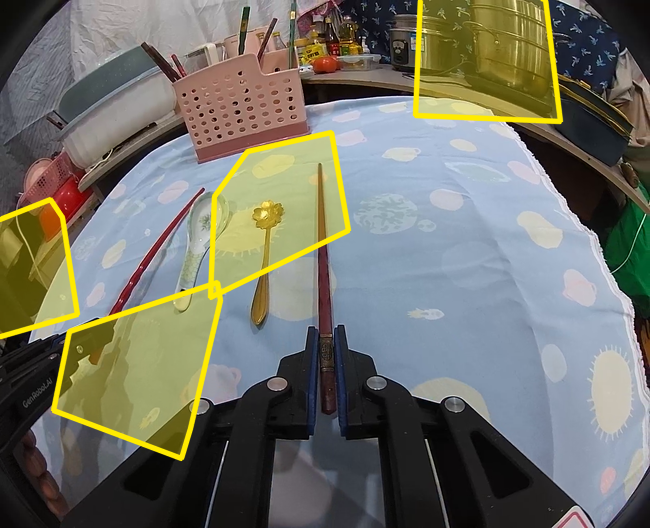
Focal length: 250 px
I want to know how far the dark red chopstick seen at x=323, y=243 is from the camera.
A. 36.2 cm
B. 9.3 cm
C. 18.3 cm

C. 18.3 cm

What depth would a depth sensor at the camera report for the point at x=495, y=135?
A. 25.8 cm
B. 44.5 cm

A. 25.8 cm

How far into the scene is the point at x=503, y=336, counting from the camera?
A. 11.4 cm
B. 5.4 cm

A. 11.4 cm

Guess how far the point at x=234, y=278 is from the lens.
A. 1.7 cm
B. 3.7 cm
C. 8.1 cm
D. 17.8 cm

D. 17.8 cm

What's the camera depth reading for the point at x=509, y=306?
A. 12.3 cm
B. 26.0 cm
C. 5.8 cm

A. 12.3 cm

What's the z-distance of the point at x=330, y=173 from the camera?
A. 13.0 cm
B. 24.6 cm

B. 24.6 cm

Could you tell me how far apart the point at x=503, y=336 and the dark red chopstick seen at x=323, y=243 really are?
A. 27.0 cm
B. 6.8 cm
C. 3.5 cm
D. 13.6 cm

D. 13.6 cm

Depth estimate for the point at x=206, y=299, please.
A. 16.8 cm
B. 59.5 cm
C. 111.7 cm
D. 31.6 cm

A. 16.8 cm

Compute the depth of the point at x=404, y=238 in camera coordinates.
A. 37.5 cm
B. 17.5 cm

B. 17.5 cm

